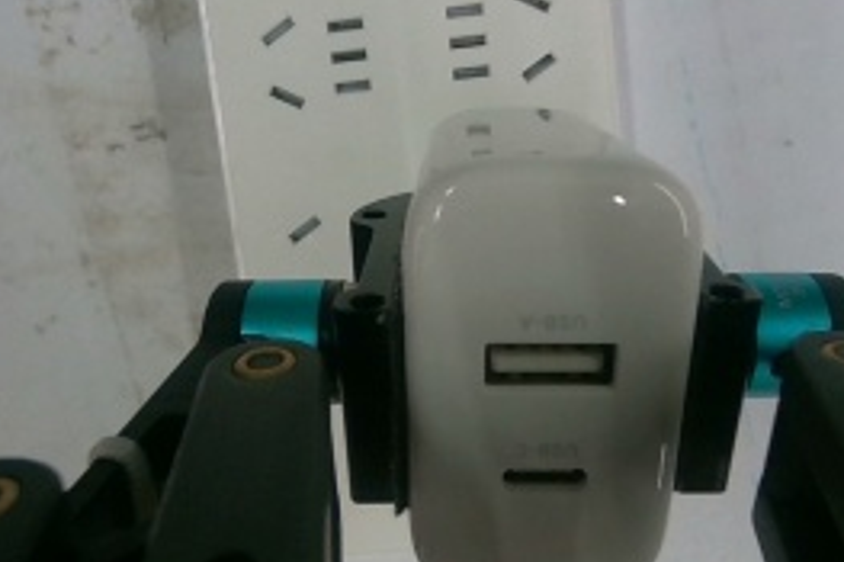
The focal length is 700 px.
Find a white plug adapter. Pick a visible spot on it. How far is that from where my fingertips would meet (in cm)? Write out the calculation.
Where the fingertips would meet: pixel (516, 329), depth ≈ 11.2 cm
White plug adapter: pixel (553, 236), depth ≈ 7.8 cm
Ahead = object depth - fingertip depth = 7.8 - 11.2 = -3.4 cm
Right of the fingertips ≈ 0.1 cm
Down from the fingertips ≈ -1.2 cm
Distance = √(ahead² + right² + down²) = √((-3.4)² + 0.1² + (-1.2)²) = 3.6 cm
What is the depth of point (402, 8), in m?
0.15
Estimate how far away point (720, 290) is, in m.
0.09
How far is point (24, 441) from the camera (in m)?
0.19
